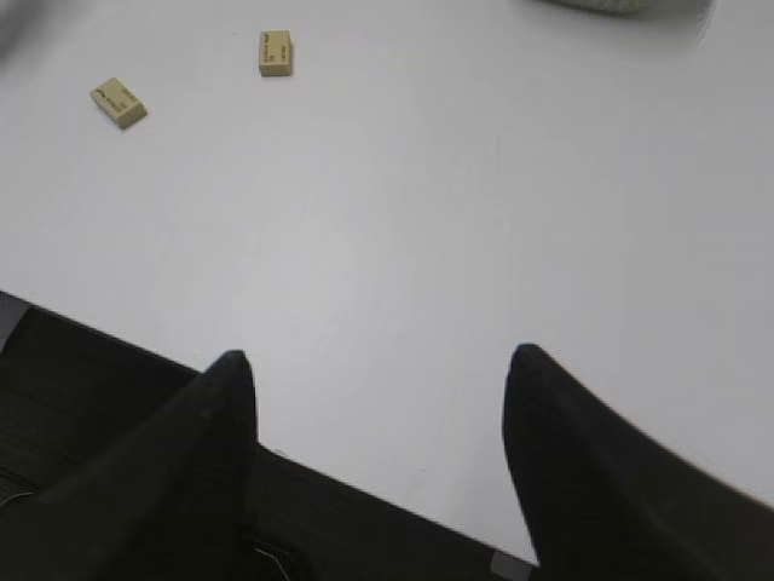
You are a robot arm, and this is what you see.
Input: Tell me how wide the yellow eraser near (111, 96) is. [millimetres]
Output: 20 millimeters
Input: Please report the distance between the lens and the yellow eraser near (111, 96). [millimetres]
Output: 401 millimeters
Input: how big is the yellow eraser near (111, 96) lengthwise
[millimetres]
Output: 33 millimeters
